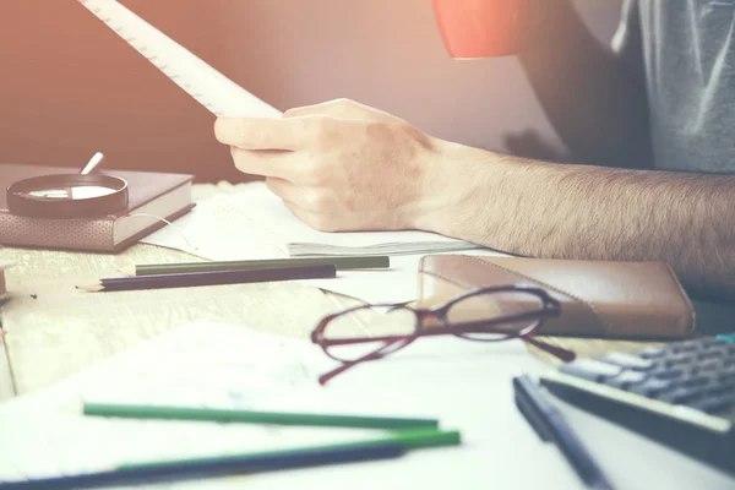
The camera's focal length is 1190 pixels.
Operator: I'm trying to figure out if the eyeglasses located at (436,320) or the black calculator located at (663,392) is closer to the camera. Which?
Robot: the black calculator
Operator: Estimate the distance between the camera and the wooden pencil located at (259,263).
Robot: roughly 754 millimetres
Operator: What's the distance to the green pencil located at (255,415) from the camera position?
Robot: roughly 545 millimetres
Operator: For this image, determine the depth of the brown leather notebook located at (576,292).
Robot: roughly 664 millimetres
